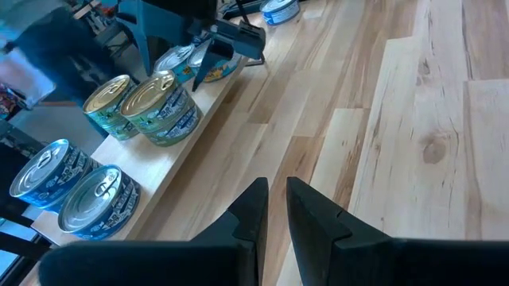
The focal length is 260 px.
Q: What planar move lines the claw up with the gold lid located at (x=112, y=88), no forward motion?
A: Translate 23.5 centimeters left and 0.3 centimeters up.
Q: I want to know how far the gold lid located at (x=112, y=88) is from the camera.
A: Depth: 40.0 centimeters.
